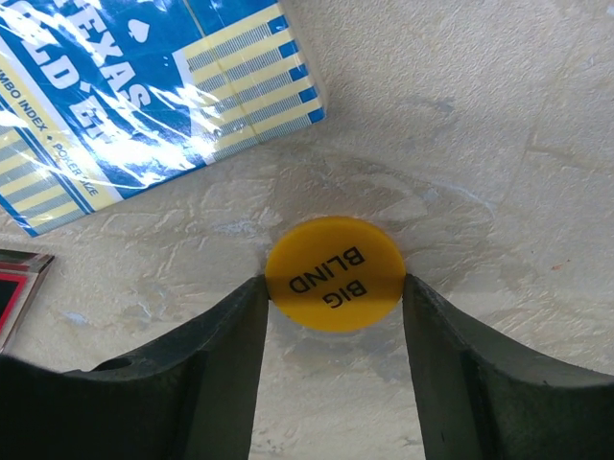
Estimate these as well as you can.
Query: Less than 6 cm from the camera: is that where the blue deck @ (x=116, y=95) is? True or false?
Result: False
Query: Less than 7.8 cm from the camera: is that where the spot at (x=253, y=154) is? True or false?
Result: False
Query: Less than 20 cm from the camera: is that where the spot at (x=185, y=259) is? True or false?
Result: True
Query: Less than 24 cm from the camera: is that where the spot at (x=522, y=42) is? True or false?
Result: True
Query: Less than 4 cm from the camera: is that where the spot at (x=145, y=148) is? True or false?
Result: False
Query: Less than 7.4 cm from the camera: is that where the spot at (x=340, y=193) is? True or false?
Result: False
